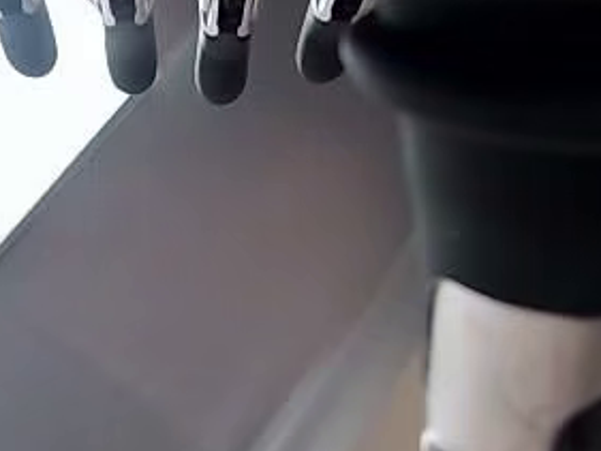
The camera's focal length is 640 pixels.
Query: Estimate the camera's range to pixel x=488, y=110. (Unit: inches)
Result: 2.2 in from the camera.
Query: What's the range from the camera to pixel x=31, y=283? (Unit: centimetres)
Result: It's roughly 191.1 cm from the lens.
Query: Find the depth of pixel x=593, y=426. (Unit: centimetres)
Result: Maybe 6.9 cm.
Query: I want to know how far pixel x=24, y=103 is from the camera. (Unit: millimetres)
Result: Roughly 2047 mm from the viewpoint.
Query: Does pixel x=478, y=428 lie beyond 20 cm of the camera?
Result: no
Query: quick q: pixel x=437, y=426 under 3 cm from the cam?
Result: no
